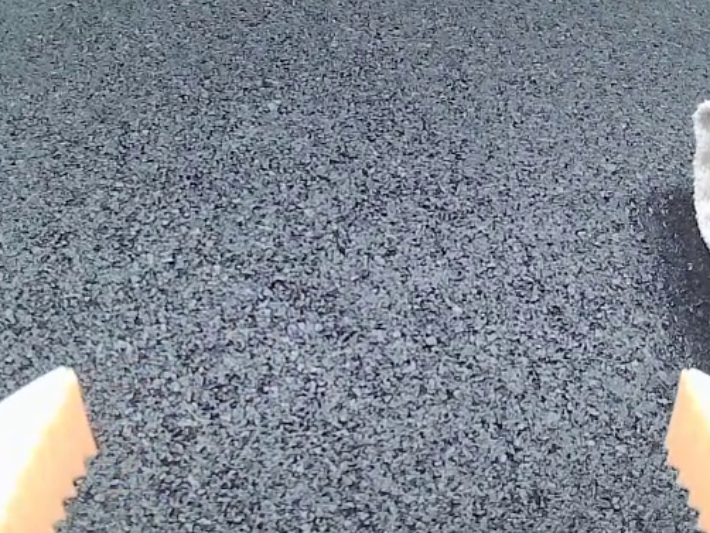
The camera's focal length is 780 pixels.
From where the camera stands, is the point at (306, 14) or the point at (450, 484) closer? the point at (450, 484)
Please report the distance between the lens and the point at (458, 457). 0.172 m
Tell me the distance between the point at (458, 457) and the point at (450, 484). 0.007 m
